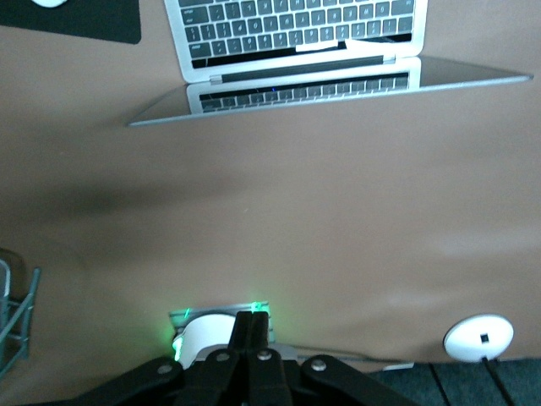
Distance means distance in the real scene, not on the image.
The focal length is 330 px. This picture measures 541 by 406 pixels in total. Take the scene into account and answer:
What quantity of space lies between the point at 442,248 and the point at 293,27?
1.430 feet

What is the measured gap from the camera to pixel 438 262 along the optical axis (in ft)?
1.93

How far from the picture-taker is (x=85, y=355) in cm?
70.3

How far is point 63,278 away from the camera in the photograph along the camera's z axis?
1.931 ft

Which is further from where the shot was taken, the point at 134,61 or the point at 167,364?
the point at 134,61

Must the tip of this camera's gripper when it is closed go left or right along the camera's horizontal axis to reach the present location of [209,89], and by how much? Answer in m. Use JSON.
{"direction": "left", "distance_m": 0.072}

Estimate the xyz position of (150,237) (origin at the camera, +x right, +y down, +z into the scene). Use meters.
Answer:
(-0.205, 0.051, 0.547)

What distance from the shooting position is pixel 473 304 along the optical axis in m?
0.65

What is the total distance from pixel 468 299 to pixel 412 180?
0.31 meters

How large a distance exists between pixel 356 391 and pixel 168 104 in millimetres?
423

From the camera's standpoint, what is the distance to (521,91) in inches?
17.21

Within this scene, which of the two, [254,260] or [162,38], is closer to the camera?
[162,38]

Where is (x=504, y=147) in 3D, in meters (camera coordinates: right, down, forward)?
(0.340, -0.087, 0.478)

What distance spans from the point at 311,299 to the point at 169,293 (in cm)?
26.9

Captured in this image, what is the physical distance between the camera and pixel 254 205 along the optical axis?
519 mm

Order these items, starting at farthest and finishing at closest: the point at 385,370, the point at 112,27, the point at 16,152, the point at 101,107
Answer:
the point at 385,370 > the point at 16,152 > the point at 101,107 > the point at 112,27

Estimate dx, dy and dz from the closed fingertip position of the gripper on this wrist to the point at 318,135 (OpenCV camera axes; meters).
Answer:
(0.074, -0.162, 0.299)

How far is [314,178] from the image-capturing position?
49.7 cm

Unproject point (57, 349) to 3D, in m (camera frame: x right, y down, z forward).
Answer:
(-0.458, 0.304, 0.691)

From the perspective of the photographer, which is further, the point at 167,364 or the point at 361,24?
the point at 361,24

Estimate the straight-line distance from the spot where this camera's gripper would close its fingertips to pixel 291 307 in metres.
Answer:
0.49

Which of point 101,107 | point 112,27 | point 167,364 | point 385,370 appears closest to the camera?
point 167,364

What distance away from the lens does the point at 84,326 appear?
0.65m

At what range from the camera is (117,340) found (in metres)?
0.68

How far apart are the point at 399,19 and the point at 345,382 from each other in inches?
16.50

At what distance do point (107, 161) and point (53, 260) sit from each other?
9.12 inches

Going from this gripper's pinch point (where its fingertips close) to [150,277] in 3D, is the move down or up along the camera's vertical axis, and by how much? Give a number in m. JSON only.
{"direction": "down", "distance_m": 0.067}
